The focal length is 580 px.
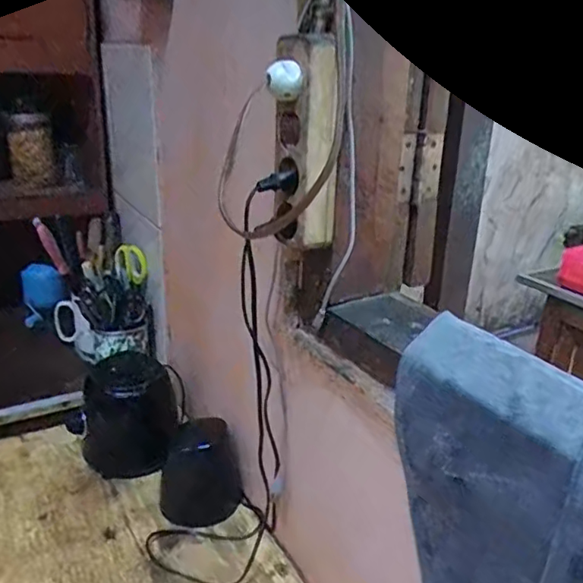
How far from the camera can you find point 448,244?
5.241 ft

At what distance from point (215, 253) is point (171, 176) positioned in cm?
15.1

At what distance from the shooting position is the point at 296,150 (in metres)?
0.558

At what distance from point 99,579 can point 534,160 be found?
2.288m

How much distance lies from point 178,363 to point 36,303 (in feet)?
1.254

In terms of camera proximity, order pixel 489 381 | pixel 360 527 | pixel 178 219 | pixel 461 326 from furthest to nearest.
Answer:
pixel 178 219
pixel 360 527
pixel 461 326
pixel 489 381

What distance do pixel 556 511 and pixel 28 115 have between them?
43.96 inches

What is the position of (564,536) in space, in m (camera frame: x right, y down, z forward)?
(0.176, 0.158, 0.378)

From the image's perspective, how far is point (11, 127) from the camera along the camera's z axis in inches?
43.65

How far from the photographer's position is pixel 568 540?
0.376 metres

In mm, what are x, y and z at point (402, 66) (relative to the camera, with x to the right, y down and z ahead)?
(110, -223, 578)

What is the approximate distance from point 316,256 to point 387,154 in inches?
5.09

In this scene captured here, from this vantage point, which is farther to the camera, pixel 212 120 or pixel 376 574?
pixel 212 120

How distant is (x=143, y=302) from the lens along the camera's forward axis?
3.613 ft

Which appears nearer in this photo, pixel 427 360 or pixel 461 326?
pixel 427 360

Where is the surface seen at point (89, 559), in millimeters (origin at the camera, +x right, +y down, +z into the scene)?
(-263, 347, 758)

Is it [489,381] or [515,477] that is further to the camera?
[489,381]

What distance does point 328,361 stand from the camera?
603 millimetres

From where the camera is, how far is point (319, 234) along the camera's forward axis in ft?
1.931

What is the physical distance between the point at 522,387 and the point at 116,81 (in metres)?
1.037

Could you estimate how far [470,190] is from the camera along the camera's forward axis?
155.2cm

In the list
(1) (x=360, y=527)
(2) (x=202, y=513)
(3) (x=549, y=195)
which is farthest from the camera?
(3) (x=549, y=195)

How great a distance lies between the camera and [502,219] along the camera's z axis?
8.058 ft
